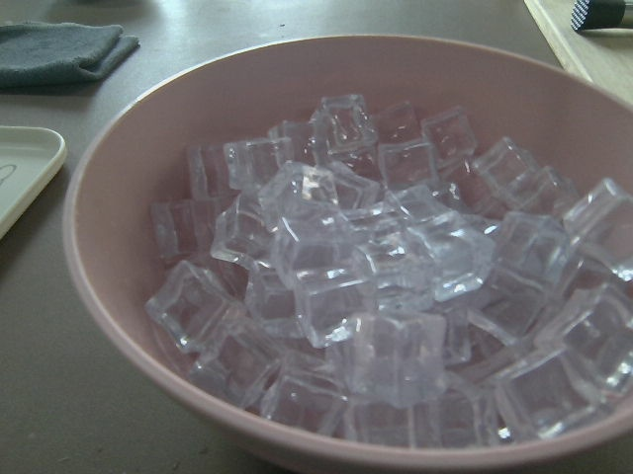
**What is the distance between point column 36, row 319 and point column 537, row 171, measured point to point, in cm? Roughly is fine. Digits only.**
24

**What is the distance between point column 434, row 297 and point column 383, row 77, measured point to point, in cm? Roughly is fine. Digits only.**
13

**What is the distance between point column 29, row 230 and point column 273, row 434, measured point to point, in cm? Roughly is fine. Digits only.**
25

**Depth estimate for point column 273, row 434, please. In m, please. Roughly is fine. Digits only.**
0.09

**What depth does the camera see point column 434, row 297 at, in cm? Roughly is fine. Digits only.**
16

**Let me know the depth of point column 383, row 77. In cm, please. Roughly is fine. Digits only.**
24

